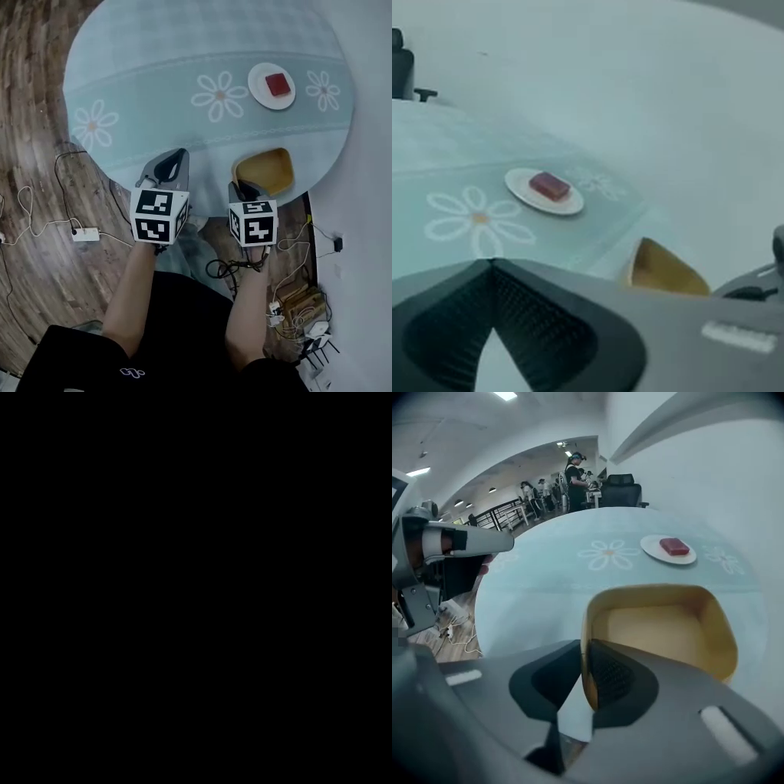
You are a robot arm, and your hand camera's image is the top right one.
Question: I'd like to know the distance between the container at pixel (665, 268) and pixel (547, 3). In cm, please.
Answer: 92.5 cm

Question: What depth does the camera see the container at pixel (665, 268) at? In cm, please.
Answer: 34.7 cm

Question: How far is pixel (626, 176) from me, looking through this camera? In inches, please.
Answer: 32.3 in

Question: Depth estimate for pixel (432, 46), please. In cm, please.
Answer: 95.3 cm

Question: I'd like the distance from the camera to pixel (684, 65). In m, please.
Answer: 0.683 m

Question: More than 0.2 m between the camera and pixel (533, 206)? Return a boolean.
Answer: True

